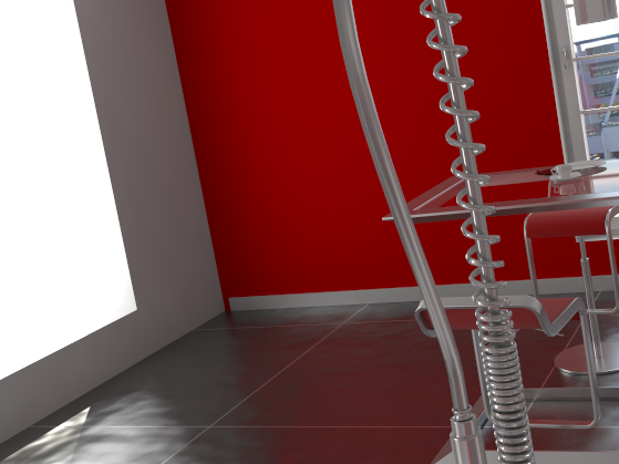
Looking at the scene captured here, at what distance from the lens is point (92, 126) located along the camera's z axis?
5901mm

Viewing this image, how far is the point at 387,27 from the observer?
5.87 metres

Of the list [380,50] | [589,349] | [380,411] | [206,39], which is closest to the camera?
[589,349]

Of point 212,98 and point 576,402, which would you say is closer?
point 576,402

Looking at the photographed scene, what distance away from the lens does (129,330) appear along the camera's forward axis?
600 centimetres

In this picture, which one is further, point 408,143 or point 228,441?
point 408,143

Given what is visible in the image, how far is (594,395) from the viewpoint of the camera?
3.15 meters

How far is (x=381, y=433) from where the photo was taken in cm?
424

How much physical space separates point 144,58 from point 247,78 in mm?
660

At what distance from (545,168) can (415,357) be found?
1.49m

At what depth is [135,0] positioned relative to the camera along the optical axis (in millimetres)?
6257

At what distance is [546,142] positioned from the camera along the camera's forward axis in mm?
5599

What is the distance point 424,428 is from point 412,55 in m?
2.50

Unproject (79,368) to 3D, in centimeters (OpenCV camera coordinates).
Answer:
(-126, 75, 561)

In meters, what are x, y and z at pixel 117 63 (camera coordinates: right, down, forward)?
(-1.17, -1.03, 6.07)

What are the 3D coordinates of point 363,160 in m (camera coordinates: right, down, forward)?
(0.34, -0.45, 6.15)

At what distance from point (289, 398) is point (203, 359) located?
3.54 feet

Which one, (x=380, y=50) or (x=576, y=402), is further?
(x=380, y=50)

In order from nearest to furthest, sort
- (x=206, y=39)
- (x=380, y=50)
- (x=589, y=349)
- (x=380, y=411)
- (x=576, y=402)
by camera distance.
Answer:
(x=589, y=349)
(x=576, y=402)
(x=380, y=411)
(x=380, y=50)
(x=206, y=39)

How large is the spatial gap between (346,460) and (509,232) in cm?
226

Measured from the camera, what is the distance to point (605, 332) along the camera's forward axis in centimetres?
493

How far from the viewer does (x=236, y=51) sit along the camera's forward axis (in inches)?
251

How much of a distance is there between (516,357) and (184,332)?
18.7 feet
